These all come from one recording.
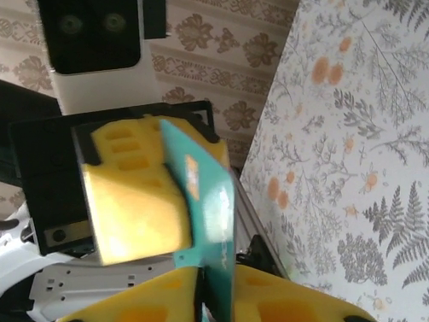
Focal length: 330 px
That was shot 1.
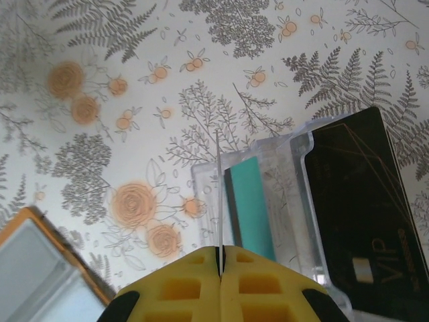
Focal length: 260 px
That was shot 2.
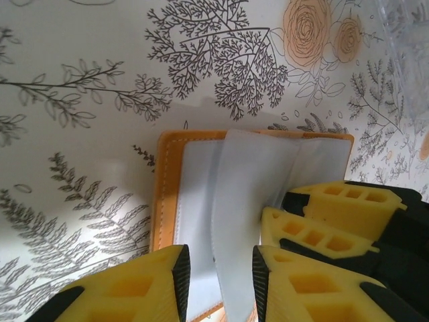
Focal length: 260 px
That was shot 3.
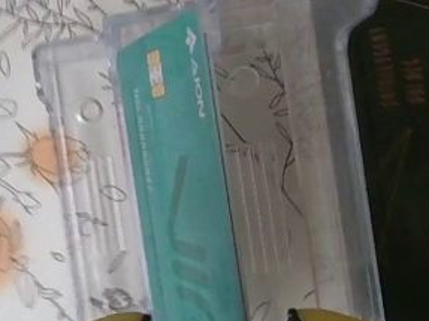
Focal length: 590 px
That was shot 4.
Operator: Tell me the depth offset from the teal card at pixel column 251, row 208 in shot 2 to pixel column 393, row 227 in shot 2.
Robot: approx. -0.053 meters
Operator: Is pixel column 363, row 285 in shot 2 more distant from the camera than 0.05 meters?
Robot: yes
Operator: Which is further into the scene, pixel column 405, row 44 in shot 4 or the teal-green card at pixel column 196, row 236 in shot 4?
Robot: the teal-green card at pixel column 196, row 236 in shot 4
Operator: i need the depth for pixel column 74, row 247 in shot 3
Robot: approx. 0.106 meters
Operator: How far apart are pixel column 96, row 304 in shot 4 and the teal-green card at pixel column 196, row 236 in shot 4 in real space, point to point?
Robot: approx. 0.075 meters
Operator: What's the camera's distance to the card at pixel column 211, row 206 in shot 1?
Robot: approx. 0.077 meters
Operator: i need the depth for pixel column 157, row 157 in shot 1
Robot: approx. 0.111 meters
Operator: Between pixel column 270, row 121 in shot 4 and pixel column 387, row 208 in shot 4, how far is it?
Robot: approx. 0.083 meters
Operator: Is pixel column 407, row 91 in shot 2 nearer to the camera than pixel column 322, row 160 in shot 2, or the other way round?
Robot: pixel column 322, row 160 in shot 2
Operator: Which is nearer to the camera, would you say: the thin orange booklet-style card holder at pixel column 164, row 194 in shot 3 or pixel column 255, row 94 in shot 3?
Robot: the thin orange booklet-style card holder at pixel column 164, row 194 in shot 3
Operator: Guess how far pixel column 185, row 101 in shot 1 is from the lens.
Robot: approx. 0.679 meters
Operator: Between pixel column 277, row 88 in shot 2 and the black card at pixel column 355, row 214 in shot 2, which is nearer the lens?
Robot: the black card at pixel column 355, row 214 in shot 2
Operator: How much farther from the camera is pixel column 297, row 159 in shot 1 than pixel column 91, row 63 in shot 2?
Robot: 0.242 meters
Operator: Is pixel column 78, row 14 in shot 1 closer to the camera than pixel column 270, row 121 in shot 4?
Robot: yes
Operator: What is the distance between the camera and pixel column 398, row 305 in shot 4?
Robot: approx. 0.108 meters
